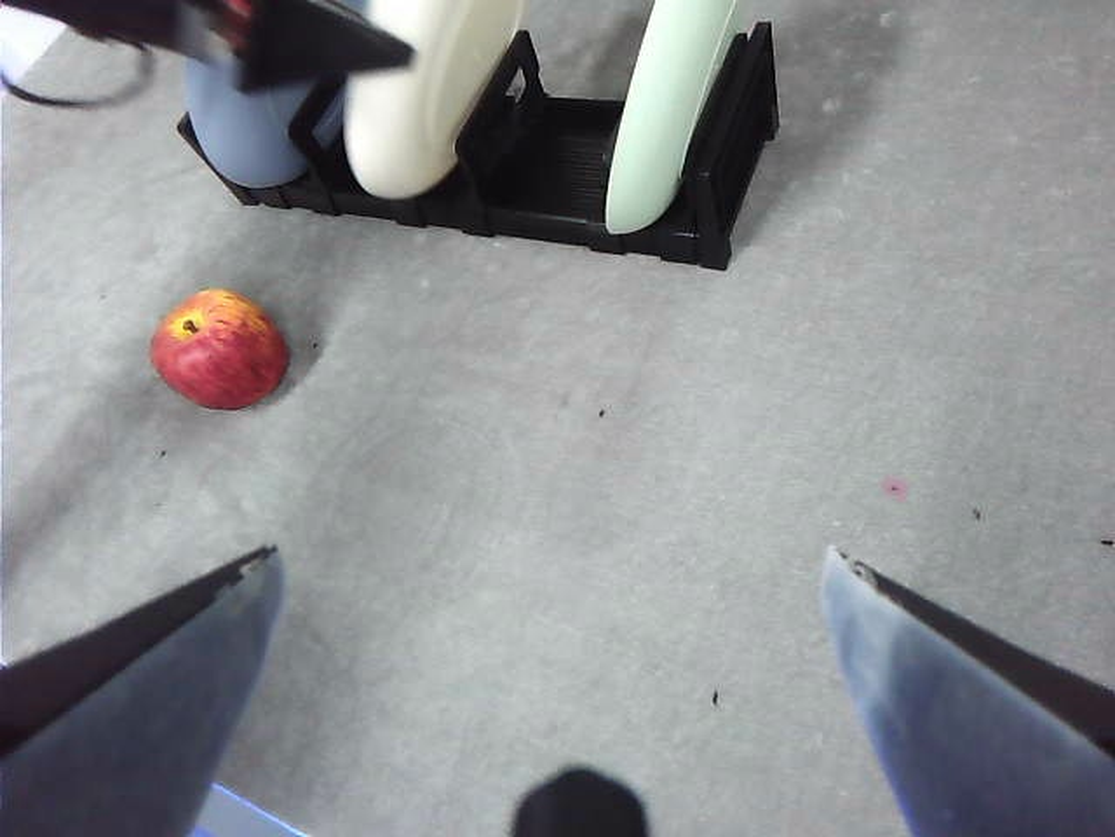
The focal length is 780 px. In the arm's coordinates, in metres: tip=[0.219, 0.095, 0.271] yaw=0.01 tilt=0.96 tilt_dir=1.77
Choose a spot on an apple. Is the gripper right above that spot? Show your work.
Apple: pixel (220, 349)
Spot straight below the gripper: (715, 784)
Gap right in the picture: about -0.268 m
Gap up in the picture: about 0.235 m
Picture right, in the arm's axes = (cos(yaw), sin(yaw)) = (cos(0.01), sin(0.01)) = (1.000, 0.010)
Picture up, in the arm's axes = (-sin(yaw), cos(yaw)) = (-0.010, 1.000)
Move = gap right * picture right + gap up * picture up = -0.268 * (1.000, 0.010) + 0.235 * (-0.010, 1.000) = (-0.270, 0.232) m
Goal = tip + move = (0.219, 0.095) + (-0.270, 0.232) = (-0.051, 0.327) m
Distance to move = sqrt((-0.270)^2 + 0.232^2) = 0.356 m
Lined up (within 0.02 m)? 0.356 >= 0.02, so no
